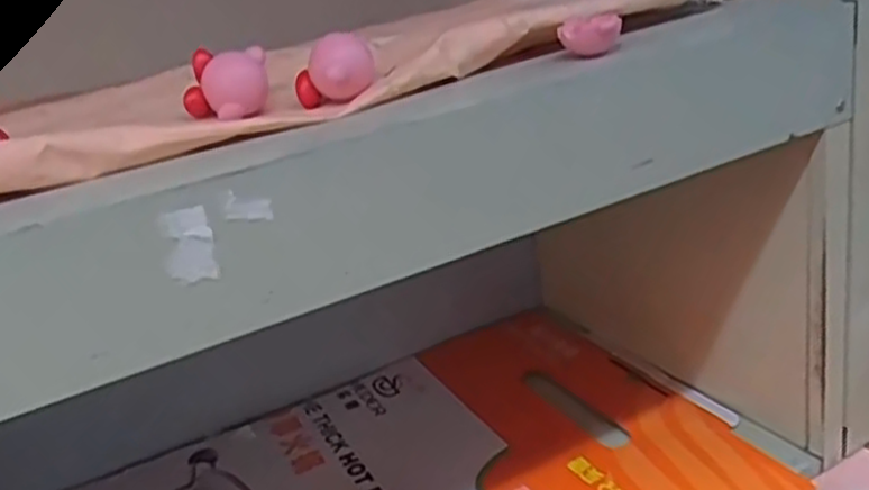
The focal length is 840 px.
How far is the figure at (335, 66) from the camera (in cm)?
36.8
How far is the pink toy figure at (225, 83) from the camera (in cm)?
37.0
